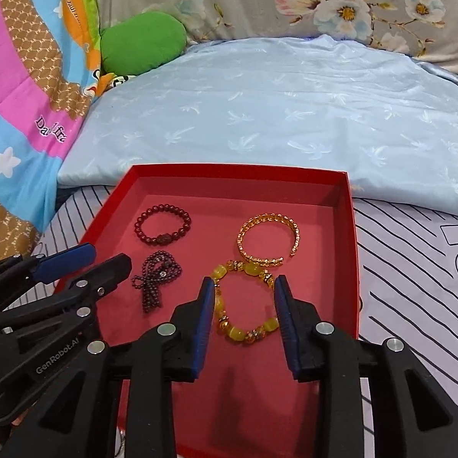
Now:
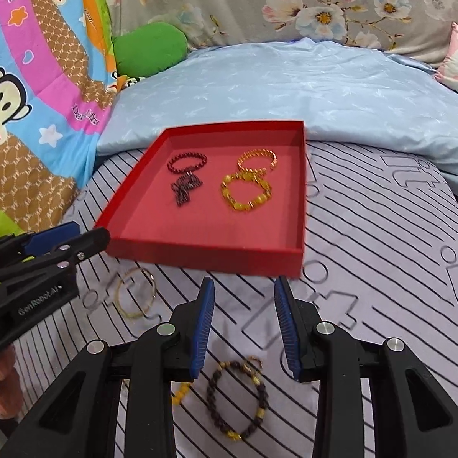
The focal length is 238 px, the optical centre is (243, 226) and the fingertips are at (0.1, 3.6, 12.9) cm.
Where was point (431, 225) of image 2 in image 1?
out of view
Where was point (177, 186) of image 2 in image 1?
[142, 280]
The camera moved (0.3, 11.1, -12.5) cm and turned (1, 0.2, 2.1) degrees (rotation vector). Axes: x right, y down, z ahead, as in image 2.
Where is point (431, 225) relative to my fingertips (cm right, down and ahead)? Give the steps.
Same point in image 1: out of view, so can't triangulate
Estimated depth: about 23.4 cm
Right of the camera: about 24.0 cm
Down from the camera: about -0.1 cm
From the fingertips = (right, down, depth) - fingertips = (24.0, -0.1, 23.4) - (0.1, 3.6, 12.9) = (23.9, -3.7, 10.5) cm
Would closing now pinch that exact spot? no
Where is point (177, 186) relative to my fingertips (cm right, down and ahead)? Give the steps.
Same point in image 1: (142, 280)
Lens distortion: noticeable, but triangulation still works here
Corrected for the turn = (142, 280) rotated by (-1, -0.2, -2.1) degrees = (143, 288)
Shift in y = 288 - 186 = 102 px
Pixels from centre = 288 - 226 = 62 px
Depth = (focal length * move down - pixels from centre * move ahead) / shift = (238 * 11.1 - 62 * (-12.5)) / 102 = (2641.8 - (-775)) / 102 = 3416.8 / 102 = 33.5 cm
Right of the camera: about -9.6 cm
Down from the camera: about -5.8 cm
From the fingertips = (right, down, depth) - fingertips = (-9.6, -5.8, 33.5) - (0.1, 3.6, 12.9) = (-9.7, -9.4, 20.6) cm
Would closing now pinch that exact spot? no
